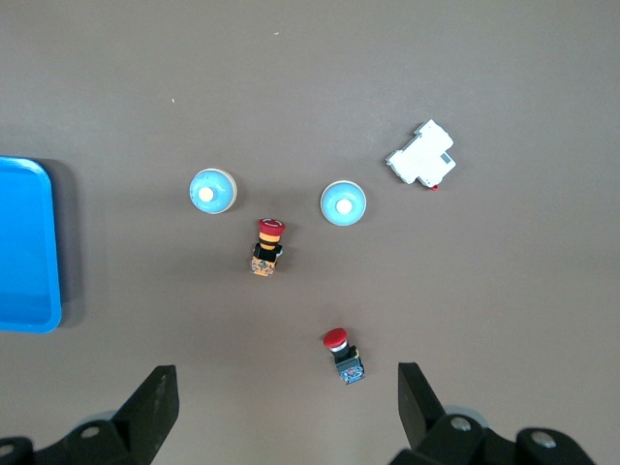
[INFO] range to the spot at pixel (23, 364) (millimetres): 614
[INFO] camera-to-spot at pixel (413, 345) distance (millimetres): 575
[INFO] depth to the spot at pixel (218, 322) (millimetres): 582
